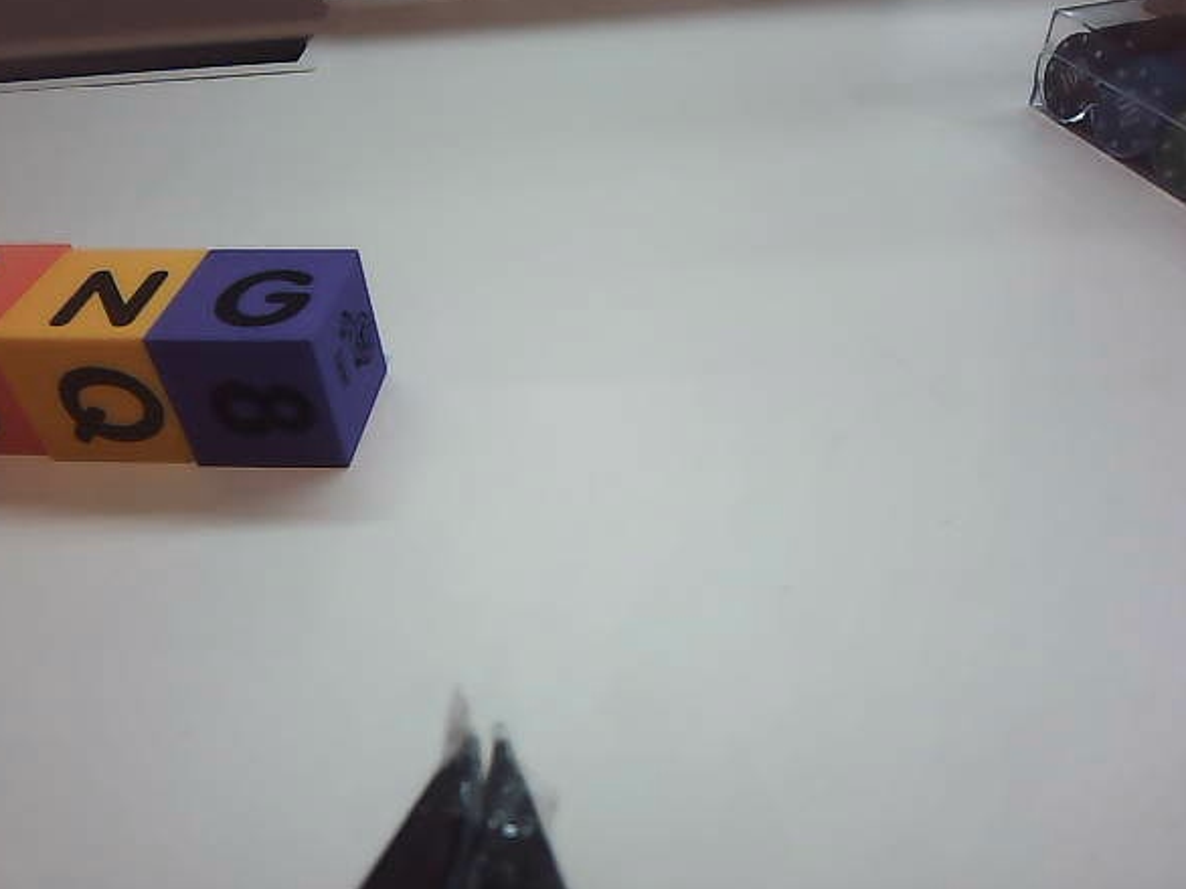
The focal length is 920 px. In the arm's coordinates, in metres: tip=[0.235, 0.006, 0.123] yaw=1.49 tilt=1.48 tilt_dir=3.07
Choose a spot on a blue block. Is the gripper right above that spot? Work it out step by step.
Blue block: at (266, 347)
Where the gripper would land: below the picture
Gap right in the picture ≈ -0.086 m
Gap up in the picture ≈ 0.168 m
Picture right, in the arm's axes = (cos(yaw), sin(yaw)) = (cos(1.49), sin(1.49)) = (0.081, 0.997)
Picture up, in the arm's axes = (-sin(yaw), cos(yaw)) = (-0.997, 0.081)
Move = gap right × picture right + gap up × picture up = -0.086 × (0.081, 0.997) + 0.168 × (-0.997, 0.081) = (-0.174, -0.072) m
Goal = tip + move = (0.235, 0.006) + (-0.174, -0.072) = (0.061, -0.066) m
Length of the move = √((-0.174)² + (-0.072)²) = 0.188 m
Lined up (within 0.02 m)? 0.188 ≥ 0.02, so no
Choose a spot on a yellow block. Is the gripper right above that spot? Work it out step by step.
Yellow block: at (67, 347)
Where the gripper would land: below the picture
Gap right in the picture ≈ -0.147 m
Gap up in the picture ≈ 0.173 m
Picture right, in the arm's axes = (cos(yaw), sin(yaw)) = (cos(1.49), sin(1.49)) = (0.081, 0.997)
Picture up, in the arm's axes = (-sin(yaw), cos(yaw)) = (-0.997, 0.081)
Move = gap right × picture right + gap up × picture up = -0.147 × (0.081, 0.997) + 0.173 × (-0.997, 0.081) = (-0.184, -0.133) m
Goal = tip + move = (0.235, 0.006) + (-0.184, -0.133) = (0.051, -0.127) m
Length of the move = √((-0.184)² + (-0.133)²) = 0.227 m
Lined up (within 0.02 m)? 0.227 ≥ 0.02, so no
